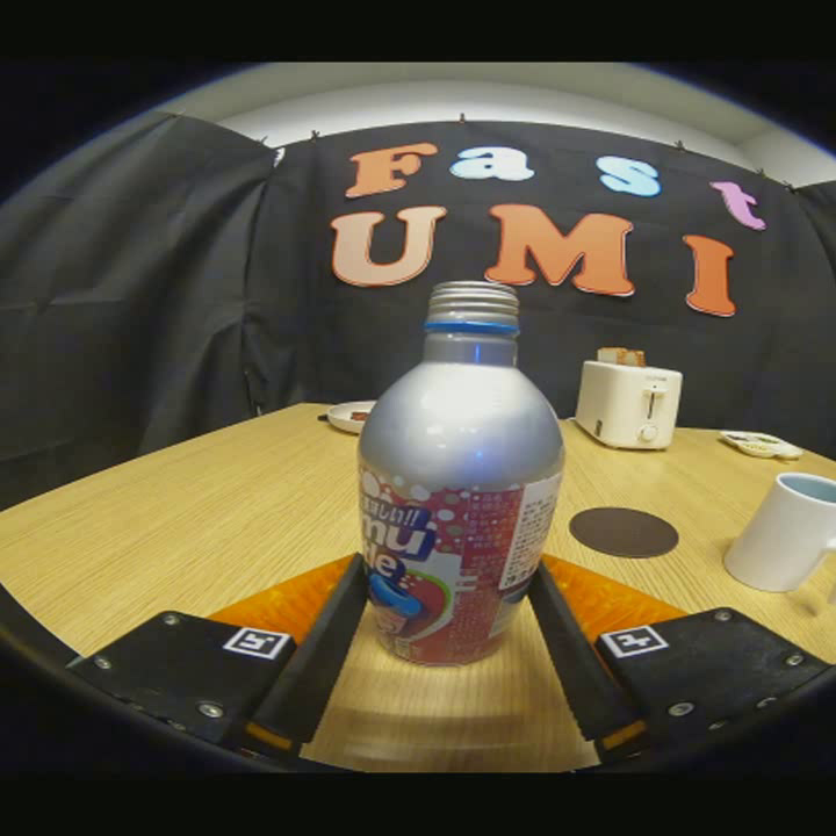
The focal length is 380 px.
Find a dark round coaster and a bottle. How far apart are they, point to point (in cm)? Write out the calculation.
Dark round coaster: at (626, 532), depth ≈ 26.4 cm
Bottle: at (460, 437), depth ≈ 10.5 cm
Offset across the image ≈ 16.8 cm
Depth offset = 26.4 − 10.5 = 15.9 cm
Straight-line distance = √(offset across the image² + depth offset²) = √(16.8² + 15.9²) = 23.1 cm
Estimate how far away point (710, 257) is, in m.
0.593
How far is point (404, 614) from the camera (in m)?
0.128
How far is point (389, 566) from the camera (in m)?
0.122
